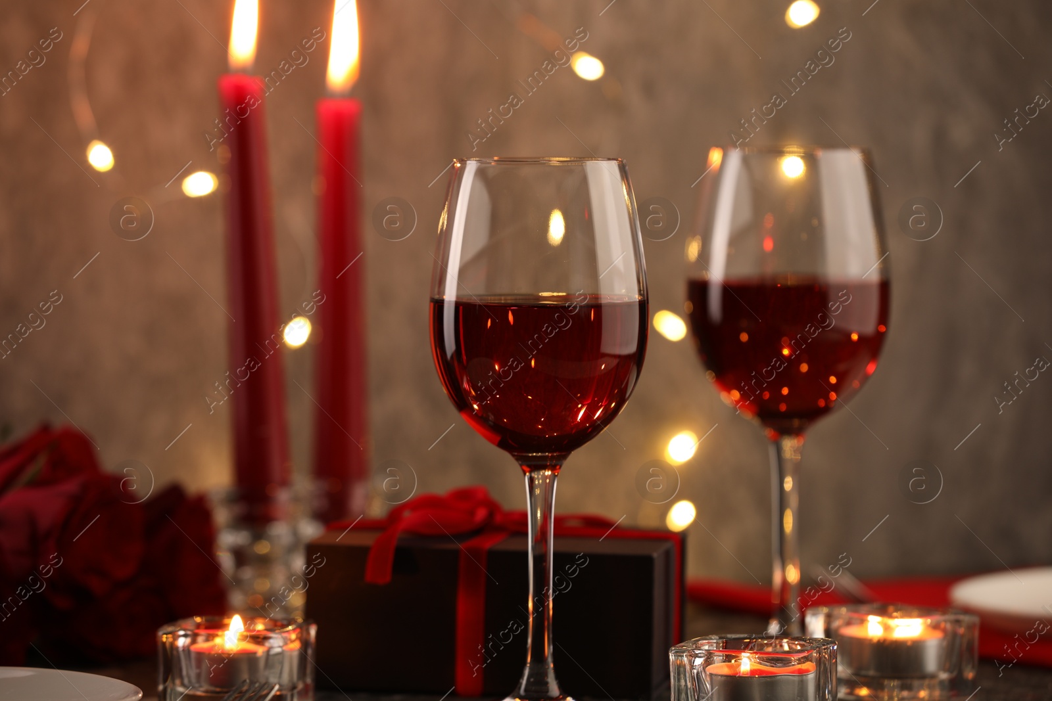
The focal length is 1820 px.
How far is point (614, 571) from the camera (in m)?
0.69
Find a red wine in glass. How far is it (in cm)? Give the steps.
Position in the image: (540, 366)
Edges: (439, 366), (641, 364)
Apparent size = sqrt((641 - 439)**2 + (366 - 364)**2) = 202 px
Physical size ~ 7.0 cm
Depth = focal length * physical size / apparent size = 1820 * 7.0 / 202 = 63.1 cm
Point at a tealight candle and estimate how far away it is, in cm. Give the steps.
Position in the image: (892, 648)
Edges: (839, 644), (945, 651)
Apparent size = sqrt((945 - 839)**2 + (651 - 644)**2) = 106 px
Physical size ~ 4.0 cm
Depth = focal length * physical size / apparent size = 1820 * 4.0 / 106 = 68.7 cm
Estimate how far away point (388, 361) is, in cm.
101.7
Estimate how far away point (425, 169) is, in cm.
100.8
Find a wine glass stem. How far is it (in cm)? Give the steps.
Position in the image: (785, 536)
Edges: (785, 435), (785, 633)
Apparent size = 633 - 435 = 198 px
Physical size ~ 8.3 cm
Depth = focal length * physical size / apparent size = 1820 * 8.3 / 198 = 76.3 cm
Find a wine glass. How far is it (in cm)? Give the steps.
Position in the image: (787, 306)
Edges: (783, 630), (787, 146)
Apparent size = sqrt((787 - 783)**2 + (630 - 146)**2) = 484 px
Physical size ~ 19.8 cm
Depth = focal length * physical size / apparent size = 1820 * 19.8 / 484 = 74.5 cm
